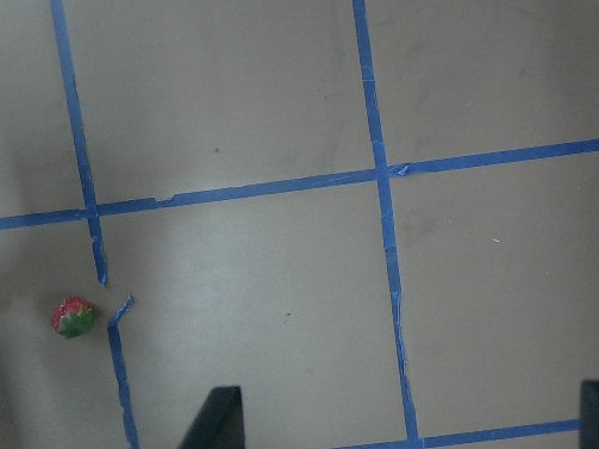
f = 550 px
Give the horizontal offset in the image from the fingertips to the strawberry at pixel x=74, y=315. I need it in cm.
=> 24.6 to the left
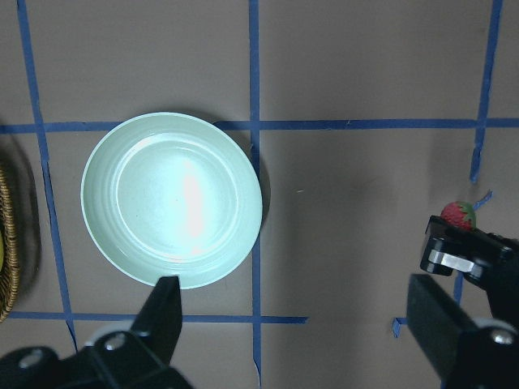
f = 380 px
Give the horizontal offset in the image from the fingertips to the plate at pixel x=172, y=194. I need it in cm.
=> 12.2 to the left
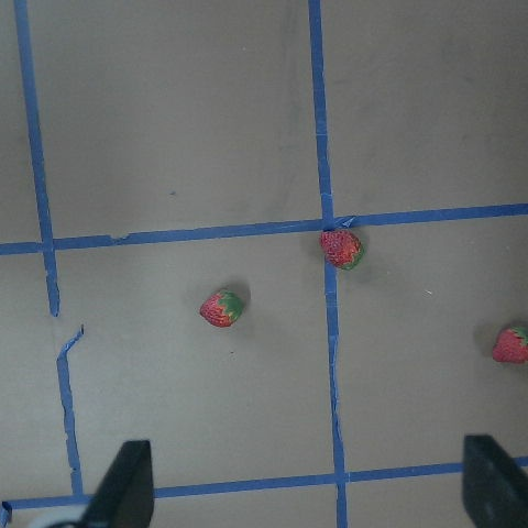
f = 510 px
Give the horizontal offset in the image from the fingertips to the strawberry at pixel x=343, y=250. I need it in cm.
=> 4.9 to the right
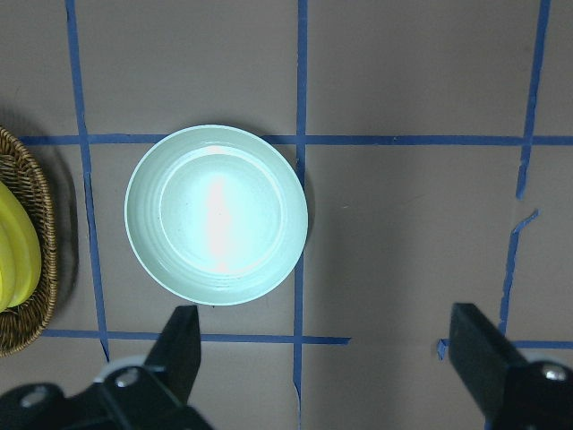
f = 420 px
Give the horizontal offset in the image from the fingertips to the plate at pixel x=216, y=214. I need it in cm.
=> 10.4 to the left
